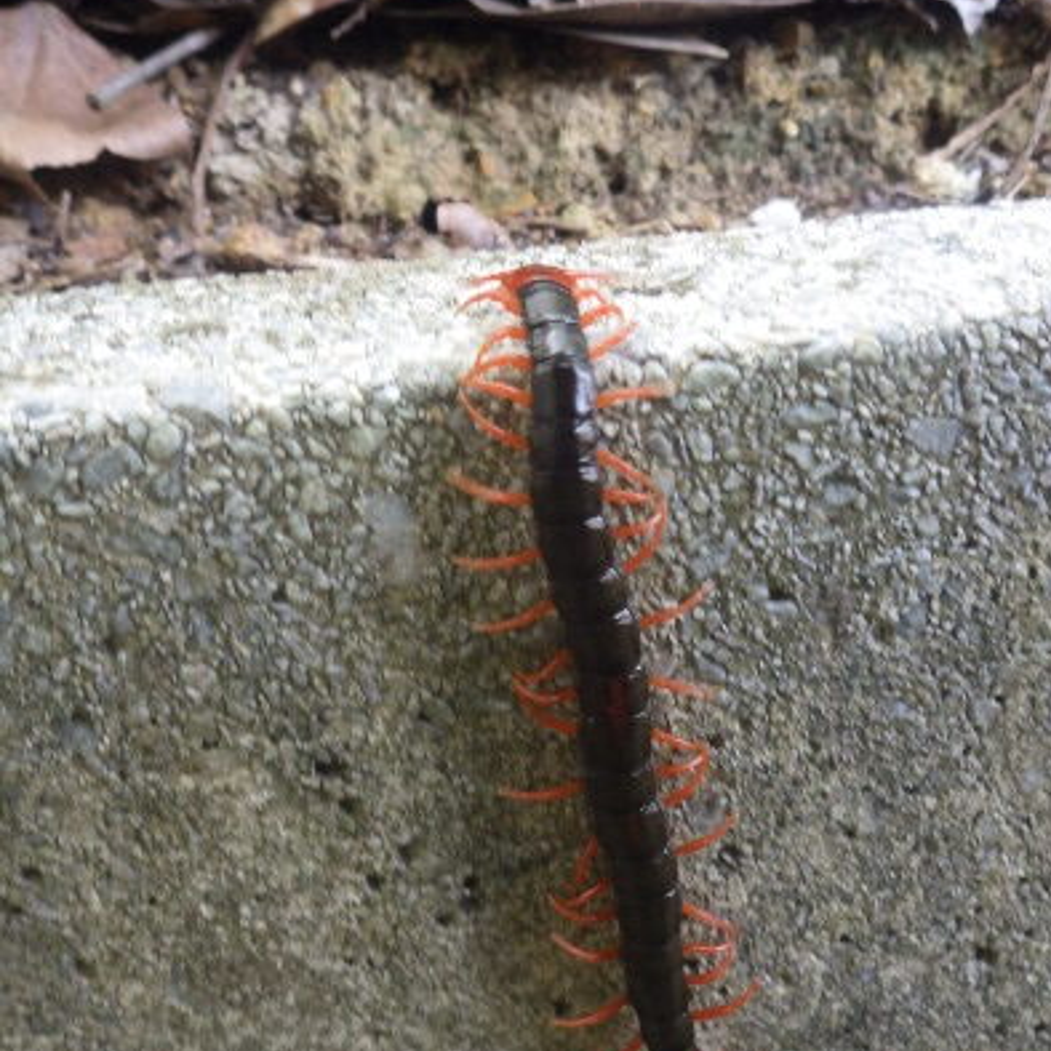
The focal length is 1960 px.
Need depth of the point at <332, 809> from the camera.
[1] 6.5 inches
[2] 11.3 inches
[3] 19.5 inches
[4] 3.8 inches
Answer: [2]
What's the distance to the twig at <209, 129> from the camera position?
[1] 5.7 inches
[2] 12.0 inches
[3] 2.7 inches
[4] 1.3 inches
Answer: [2]
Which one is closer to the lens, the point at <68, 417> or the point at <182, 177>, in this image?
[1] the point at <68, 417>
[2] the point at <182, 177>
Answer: [1]
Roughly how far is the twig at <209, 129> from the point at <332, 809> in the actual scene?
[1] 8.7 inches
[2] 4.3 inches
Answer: [2]
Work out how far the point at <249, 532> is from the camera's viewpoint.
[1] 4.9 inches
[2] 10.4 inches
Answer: [2]
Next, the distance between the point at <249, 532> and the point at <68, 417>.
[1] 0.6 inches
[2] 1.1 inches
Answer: [2]
